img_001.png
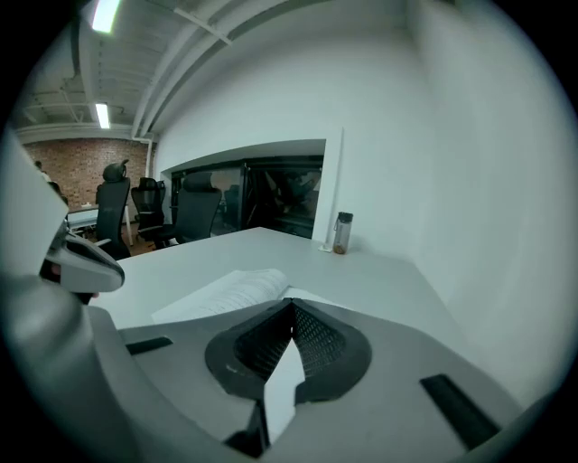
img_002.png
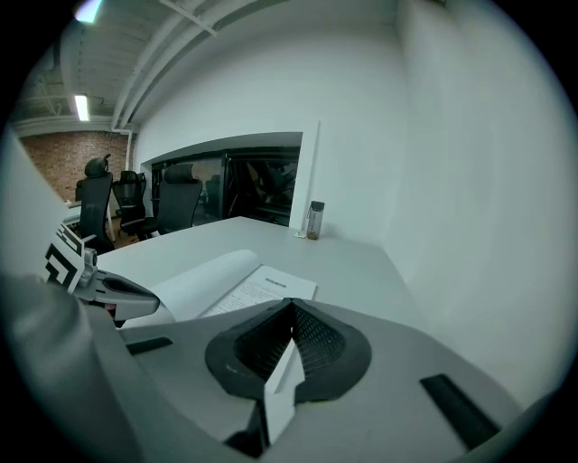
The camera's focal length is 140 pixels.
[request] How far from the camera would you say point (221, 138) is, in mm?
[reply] 934
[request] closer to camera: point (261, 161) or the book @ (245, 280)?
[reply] book @ (245, 280)
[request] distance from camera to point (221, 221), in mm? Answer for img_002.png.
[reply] 843
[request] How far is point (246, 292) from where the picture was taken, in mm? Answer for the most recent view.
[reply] 284
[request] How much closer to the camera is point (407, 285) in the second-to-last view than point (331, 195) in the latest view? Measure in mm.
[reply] 399
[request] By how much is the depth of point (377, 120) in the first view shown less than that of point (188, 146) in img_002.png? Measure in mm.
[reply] 559
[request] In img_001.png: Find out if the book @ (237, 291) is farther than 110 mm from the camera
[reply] Yes.
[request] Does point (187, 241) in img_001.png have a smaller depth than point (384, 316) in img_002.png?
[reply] No.
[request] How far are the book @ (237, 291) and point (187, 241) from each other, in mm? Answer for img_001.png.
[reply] 1223
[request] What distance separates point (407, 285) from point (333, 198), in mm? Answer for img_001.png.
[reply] 557
